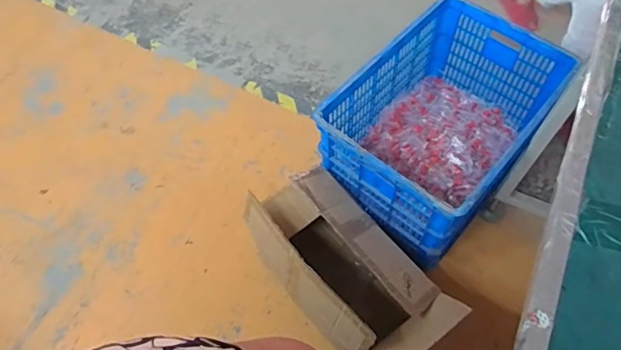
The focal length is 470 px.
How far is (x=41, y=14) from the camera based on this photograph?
80.03 inches

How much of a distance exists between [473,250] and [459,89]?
57.4cm

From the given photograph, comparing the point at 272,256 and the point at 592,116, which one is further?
the point at 272,256

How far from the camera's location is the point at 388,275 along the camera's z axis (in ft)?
3.558

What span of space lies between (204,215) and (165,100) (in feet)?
1.679

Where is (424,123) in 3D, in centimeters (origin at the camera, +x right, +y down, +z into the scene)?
(36.0, -16.1, 145.5)

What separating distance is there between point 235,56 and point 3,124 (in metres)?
0.843

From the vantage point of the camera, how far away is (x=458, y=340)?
122.8 centimetres

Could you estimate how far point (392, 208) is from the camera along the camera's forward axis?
122.3 centimetres

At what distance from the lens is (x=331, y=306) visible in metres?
1.054

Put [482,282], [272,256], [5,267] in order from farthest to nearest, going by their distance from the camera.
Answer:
[5,267] → [482,282] → [272,256]

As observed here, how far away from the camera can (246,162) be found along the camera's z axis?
1.563 m

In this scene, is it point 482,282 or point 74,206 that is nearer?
point 482,282

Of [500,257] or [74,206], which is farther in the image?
[74,206]

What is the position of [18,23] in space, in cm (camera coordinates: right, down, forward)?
(-123.1, -64.2, 202.3)

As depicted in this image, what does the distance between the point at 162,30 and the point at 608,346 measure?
1.873m

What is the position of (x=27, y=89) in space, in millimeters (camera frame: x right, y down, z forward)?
(-1046, -319, 1781)

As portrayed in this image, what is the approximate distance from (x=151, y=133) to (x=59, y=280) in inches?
20.85

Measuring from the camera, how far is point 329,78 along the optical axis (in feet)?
5.746

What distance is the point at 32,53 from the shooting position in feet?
6.370

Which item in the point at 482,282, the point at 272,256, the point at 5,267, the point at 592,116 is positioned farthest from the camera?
the point at 5,267

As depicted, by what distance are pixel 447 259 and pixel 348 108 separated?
534mm

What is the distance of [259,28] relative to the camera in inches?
74.54
